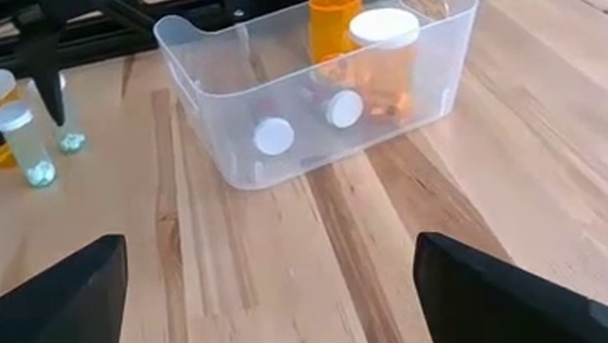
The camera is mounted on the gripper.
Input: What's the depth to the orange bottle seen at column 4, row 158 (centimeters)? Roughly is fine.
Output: It's about 39 centimeters away.
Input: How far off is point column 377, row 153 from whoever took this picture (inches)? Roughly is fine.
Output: Approximately 15 inches.
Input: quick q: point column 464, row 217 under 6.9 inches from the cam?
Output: no
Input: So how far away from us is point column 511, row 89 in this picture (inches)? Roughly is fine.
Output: Close to 17 inches.
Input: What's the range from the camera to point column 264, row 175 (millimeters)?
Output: Point column 264, row 175 sits about 353 millimeters away.
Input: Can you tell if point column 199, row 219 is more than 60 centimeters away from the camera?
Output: no
